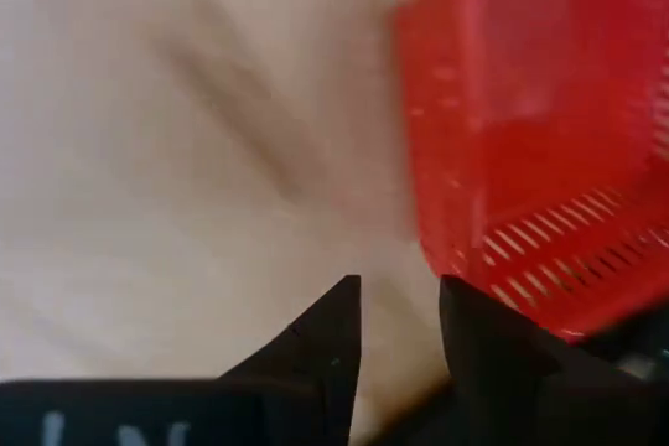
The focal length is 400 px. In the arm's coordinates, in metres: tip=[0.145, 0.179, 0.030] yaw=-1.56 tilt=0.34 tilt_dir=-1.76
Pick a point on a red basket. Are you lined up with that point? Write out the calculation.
Red basket: pixel (569, 162)
Going straight down, the gripper lands at: (354, 223)
Error right in the image ≈ 0.088 m
Error up in the image ≈ 0.018 m
Image right, in the arm's axes = (cos(yaw), sin(yaw)) = (cos(-1.56), sin(-1.56)) = (0.011, -1.000)
Image up, in the arm's axes = (-sin(yaw), cos(yaw)) = (1.000, 0.011)
Move = error right · image right + error up · image up = 0.088 · (0.011, -1.000) + 0.018 · (1.000, 0.011) = (0.019, -0.088) m
New position = tip + move = (0.145, 0.179) + (0.019, -0.088) = (0.164, 0.091) m
Distance to move = √(0.019² + (-0.088)²) = 0.090 m
Lined up (within 0.02 m)? 0.090 ≥ 0.02, so no
